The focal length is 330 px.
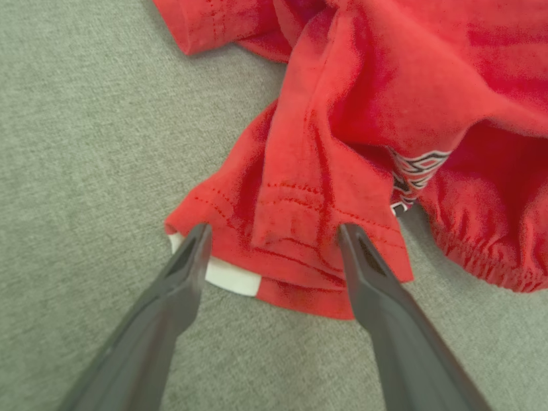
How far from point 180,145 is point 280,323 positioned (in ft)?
0.25

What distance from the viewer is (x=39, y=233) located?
9.9 centimetres

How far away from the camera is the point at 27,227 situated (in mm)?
98

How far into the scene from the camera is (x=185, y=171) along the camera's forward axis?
123 mm

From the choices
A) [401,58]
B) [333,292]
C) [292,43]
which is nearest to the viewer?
[401,58]

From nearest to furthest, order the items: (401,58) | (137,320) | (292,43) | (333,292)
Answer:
(137,320), (401,58), (333,292), (292,43)

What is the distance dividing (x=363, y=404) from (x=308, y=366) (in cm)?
2.4

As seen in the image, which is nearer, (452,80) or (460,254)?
(452,80)

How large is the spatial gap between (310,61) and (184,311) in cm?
8.9

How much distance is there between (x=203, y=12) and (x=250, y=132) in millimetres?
56

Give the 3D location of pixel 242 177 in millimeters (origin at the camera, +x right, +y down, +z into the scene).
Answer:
(-11, -9, 108)

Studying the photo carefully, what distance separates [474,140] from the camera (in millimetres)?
117

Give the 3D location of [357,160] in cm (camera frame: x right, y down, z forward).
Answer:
(2.6, -1.4, 10.5)

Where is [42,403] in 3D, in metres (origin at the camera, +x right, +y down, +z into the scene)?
(-0.061, 0.053, 0.083)

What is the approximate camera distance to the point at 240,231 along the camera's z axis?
0.11 metres

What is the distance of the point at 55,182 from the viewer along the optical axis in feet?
0.35

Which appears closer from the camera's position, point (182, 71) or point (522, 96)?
point (522, 96)

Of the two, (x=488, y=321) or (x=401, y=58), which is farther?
(x=488, y=321)

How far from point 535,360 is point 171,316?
0.574 ft

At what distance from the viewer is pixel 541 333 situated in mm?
158

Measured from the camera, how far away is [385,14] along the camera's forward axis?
0.313ft

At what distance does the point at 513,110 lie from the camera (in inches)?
3.63

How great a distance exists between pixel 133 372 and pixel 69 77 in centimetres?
12.0
